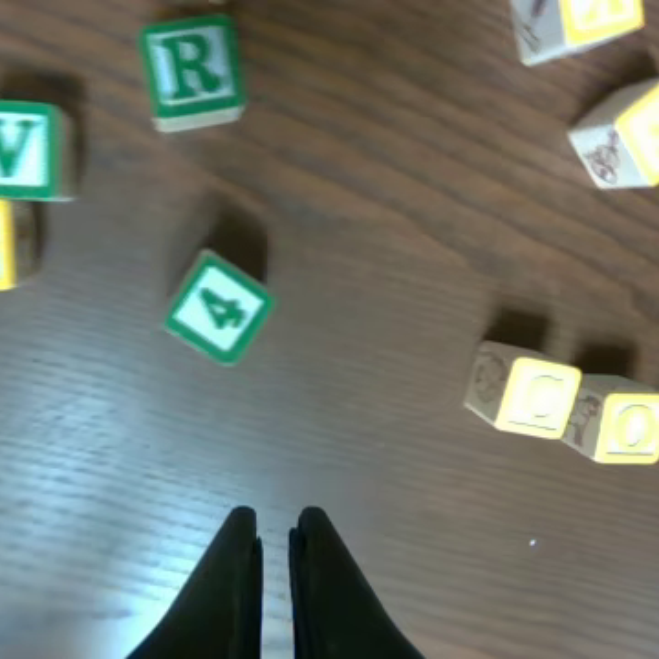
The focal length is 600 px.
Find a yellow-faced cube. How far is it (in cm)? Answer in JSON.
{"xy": [520, 392], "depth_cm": 23.2}
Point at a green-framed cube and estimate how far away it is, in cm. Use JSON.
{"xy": [220, 308], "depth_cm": 21.0}
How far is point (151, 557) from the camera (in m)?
0.256
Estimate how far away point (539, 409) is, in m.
0.234
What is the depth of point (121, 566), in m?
0.255
